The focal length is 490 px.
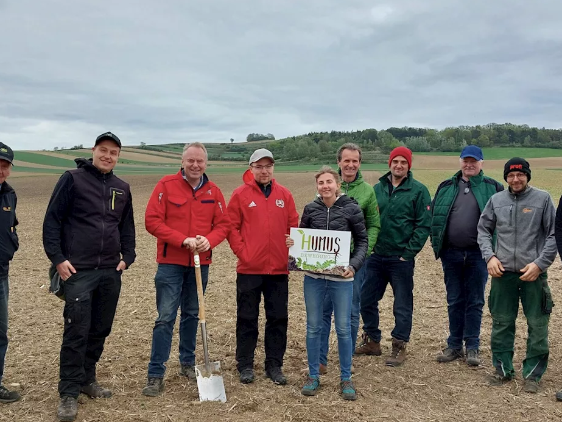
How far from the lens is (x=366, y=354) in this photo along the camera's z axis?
242 inches

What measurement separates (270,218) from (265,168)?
0.53 metres

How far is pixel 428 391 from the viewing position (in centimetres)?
507

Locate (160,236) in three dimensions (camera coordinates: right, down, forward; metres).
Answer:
(-1.21, 0.25, 4.89)

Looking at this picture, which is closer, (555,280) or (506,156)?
(555,280)

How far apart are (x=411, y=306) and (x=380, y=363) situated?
2.54 feet

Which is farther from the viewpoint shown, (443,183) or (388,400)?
(443,183)

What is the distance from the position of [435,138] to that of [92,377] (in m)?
79.9

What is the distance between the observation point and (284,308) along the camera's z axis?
5312 mm

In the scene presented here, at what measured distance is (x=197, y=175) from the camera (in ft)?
16.6

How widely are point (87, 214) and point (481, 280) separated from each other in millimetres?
4478

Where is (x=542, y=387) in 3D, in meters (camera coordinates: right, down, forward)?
(2.73, 1.84, 5.20)

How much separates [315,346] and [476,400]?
164 centimetres

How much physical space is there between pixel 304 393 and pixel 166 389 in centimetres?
140

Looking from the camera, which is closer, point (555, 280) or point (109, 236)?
point (109, 236)

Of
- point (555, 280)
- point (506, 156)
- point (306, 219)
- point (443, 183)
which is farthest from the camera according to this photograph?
point (506, 156)

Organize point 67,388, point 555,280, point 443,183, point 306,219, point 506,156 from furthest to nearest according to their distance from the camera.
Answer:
point 506,156 > point 555,280 > point 443,183 > point 306,219 > point 67,388

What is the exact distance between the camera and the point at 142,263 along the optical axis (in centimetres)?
1129

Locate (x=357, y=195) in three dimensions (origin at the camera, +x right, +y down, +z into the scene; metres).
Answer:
(0.85, -0.17, 5.48)

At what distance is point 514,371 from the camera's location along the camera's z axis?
18.3 feet

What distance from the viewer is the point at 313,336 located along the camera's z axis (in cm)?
501

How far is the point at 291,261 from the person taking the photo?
5.11 metres

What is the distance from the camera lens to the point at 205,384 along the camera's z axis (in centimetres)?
470
